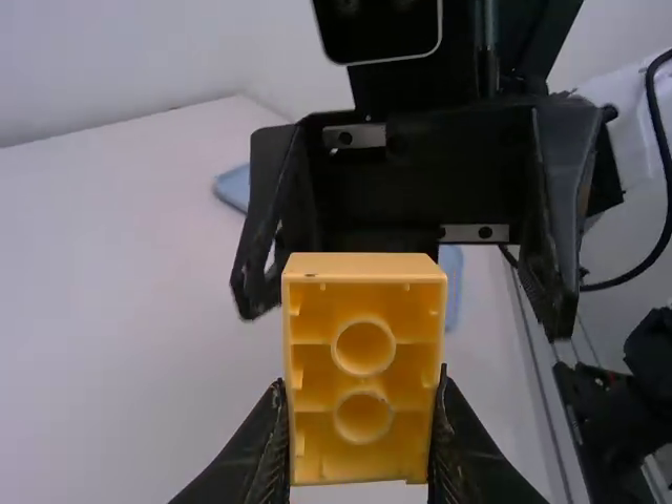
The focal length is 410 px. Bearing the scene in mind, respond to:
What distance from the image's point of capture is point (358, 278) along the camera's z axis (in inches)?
3.13

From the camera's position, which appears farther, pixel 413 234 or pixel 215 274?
pixel 215 274

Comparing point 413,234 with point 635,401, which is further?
point 635,401

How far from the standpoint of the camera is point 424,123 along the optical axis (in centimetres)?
15.0

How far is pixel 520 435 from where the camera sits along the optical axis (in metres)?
0.448

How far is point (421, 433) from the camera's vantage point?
0.270ft

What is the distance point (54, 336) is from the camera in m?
0.299

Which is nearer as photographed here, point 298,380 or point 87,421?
point 298,380

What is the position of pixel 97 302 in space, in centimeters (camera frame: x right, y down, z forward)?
(-20.5, 3.9, 33.7)

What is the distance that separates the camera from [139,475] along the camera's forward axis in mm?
255

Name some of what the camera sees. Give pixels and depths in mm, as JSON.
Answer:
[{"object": "block", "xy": [362, 366], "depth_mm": 82}]

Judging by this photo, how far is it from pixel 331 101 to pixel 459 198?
2.560 feet

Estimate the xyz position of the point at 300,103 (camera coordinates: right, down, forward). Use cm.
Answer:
(-9.6, -33.2, 89.0)

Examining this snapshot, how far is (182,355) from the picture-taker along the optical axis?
336mm

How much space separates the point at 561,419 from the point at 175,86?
0.761m

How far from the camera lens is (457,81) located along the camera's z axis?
0.147 metres

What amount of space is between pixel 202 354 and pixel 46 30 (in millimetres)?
397

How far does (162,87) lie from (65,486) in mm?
615
